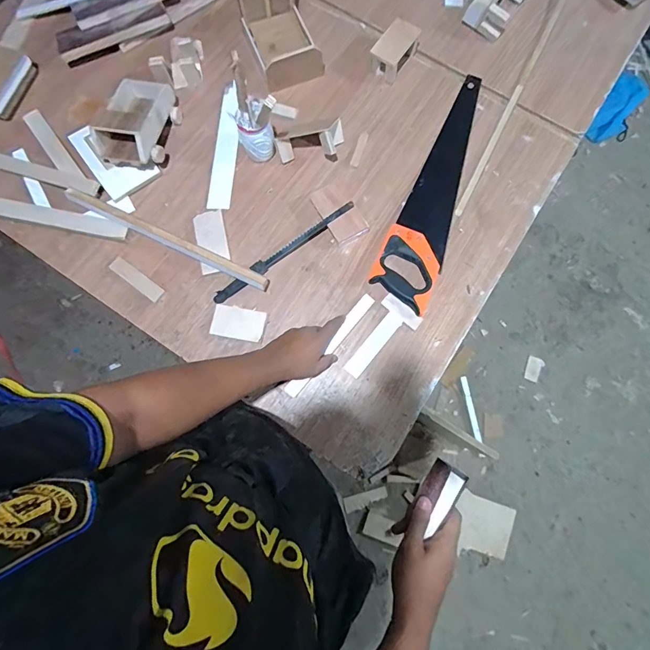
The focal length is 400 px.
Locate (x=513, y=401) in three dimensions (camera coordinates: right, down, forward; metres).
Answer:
(0.664, 0.268, 1.386)

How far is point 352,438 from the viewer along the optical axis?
2.209 feet

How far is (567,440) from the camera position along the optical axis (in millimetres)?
1353

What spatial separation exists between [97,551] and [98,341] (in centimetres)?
140.2

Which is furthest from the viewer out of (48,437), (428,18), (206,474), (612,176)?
(612,176)

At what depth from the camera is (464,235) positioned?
73.5cm

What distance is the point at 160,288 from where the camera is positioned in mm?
729

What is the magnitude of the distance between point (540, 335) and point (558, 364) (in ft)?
0.392

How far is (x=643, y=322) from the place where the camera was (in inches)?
55.09

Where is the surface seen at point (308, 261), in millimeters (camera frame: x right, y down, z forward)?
(-30, -120, 740)

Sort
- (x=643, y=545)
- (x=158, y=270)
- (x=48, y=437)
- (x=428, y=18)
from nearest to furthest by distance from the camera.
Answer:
(x=48, y=437)
(x=158, y=270)
(x=428, y=18)
(x=643, y=545)

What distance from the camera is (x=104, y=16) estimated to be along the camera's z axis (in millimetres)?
795

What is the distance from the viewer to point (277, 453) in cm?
49.3

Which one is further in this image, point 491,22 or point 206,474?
point 491,22

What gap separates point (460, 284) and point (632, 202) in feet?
4.265

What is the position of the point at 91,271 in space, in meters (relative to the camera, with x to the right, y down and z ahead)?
(-0.421, -0.098, 0.736)

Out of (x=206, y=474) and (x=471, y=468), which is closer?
(x=206, y=474)

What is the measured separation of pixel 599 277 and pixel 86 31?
1.691 meters

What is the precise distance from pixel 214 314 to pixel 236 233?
16.2 cm

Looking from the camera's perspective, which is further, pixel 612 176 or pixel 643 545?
pixel 612 176

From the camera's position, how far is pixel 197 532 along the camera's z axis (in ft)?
0.992

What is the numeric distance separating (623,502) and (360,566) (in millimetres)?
1221

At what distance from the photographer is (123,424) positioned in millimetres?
388
